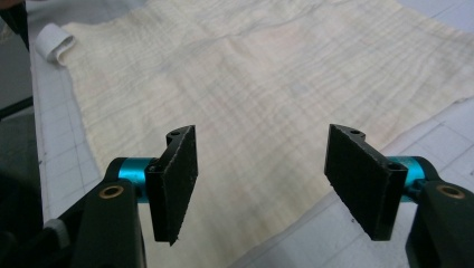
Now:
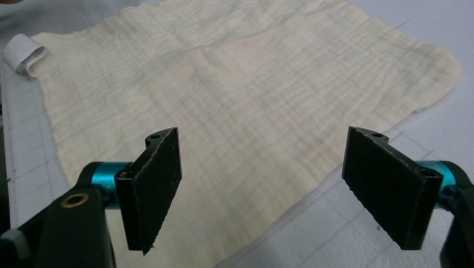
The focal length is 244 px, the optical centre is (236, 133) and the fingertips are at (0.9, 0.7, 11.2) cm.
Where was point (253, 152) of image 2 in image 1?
[284, 139]
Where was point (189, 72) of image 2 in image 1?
[216, 60]
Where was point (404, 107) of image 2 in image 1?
[444, 97]
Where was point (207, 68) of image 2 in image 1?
[234, 57]
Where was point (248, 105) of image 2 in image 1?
[278, 93]
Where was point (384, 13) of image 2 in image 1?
[418, 3]
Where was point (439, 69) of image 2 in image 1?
out of view
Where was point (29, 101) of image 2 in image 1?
[59, 87]
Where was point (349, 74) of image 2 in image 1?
[382, 63]
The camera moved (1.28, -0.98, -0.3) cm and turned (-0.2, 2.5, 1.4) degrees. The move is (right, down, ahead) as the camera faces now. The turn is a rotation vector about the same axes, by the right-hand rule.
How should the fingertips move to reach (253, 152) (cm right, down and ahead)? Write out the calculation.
In image 1: (284, 139)
Lens distortion: small
Corrected for the turn = (284, 139) rotated by (0.2, -2.5, -1.4) degrees = (273, 137)
Shift in x = 273 - 253 = 20 px
Pixels from centre = 273 - 236 = 37 px
Depth = (focal length * move right - pixels from centre * move ahead) / shift = (244 * 1.28 - 37 * (-0.3)) / 20 = (312.32 - (-11.1)) / 20 = 323.42 / 20 = 16.2 cm
Right of the camera = (x - centre x) * depth / focal length = (253 - 236) * 16.2 / 244 = 1.1 cm
Down from the camera = (y - centre y) * depth / focal length = (152 - 133) * 16.2 / 244 = 1.3 cm
From the fingertips = (right, down, depth) - fingertips = (1.1, 1.3, 16.2) - (0.9, 0.7, 11.2) = (0.2, 0.6, 5.0) cm
Between the fingers? no
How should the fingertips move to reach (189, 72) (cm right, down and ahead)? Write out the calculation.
In image 1: (216, 60)
Lens distortion: small
Corrected for the turn = (216, 60) rotated by (0.2, -2.5, -1.4) degrees = (203, 59)
Shift in x = 203 - 189 = 14 px
Pixels from centre = 203 - 236 = -33 px
Depth = (focal length * move right - pixels from centre * move ahead) / shift = (244 * 1.28 - (-33) * (-0.3)) / 14 = (312.32 - 9.9) / 14 = 302.42 / 14 = 21.6 cm
Right of the camera = (x - centre x) * depth / focal length = (189 - 236) * 21.6 / 244 = -4.2 cm
Down from the camera = (y - centre y) * depth / focal length = (72 - 133) * 21.6 / 244 = -5.4 cm
From the fingertips = (right, down, depth) - fingertips = (-4.2, -5.4, 21.6) - (0.9, 0.7, 11.2) = (-5.1, -6.1, 10.4) cm
Between the fingers? no
